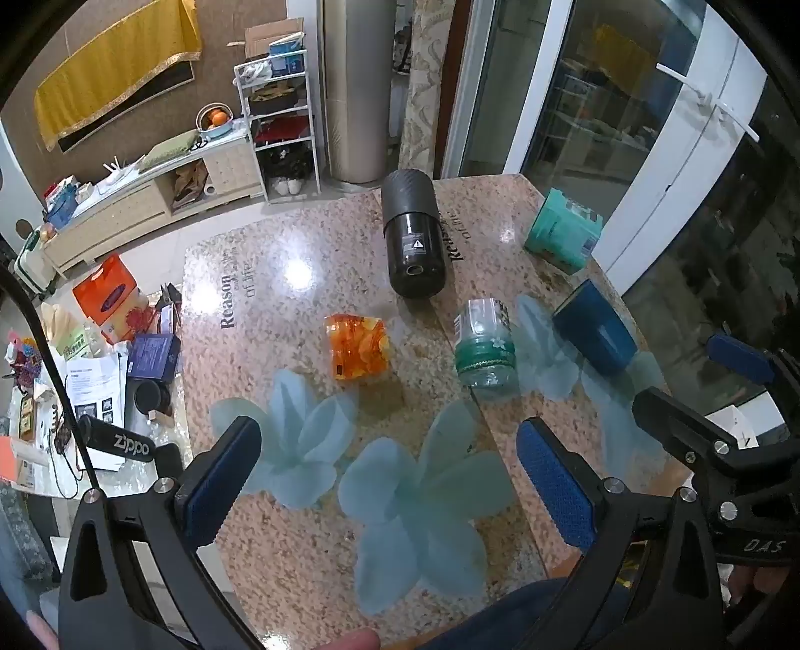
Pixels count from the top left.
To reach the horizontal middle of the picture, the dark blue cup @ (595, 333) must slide left.
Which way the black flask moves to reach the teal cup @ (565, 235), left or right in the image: right.
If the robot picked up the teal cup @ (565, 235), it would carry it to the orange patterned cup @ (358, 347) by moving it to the left in the frame.
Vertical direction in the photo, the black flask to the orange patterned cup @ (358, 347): down.
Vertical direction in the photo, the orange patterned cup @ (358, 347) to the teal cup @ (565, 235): up.
